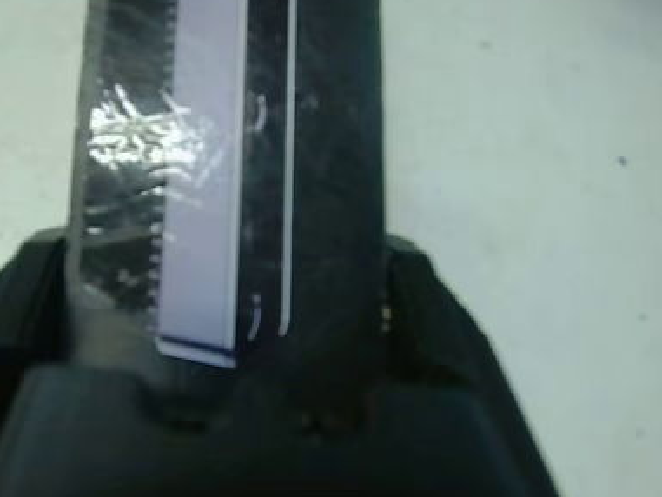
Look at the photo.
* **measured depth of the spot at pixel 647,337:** 0.18 m
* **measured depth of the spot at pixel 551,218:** 0.19 m
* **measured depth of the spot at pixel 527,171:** 0.19 m
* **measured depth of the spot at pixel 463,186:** 0.18 m
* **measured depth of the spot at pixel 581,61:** 0.23 m
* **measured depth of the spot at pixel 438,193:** 0.17 m
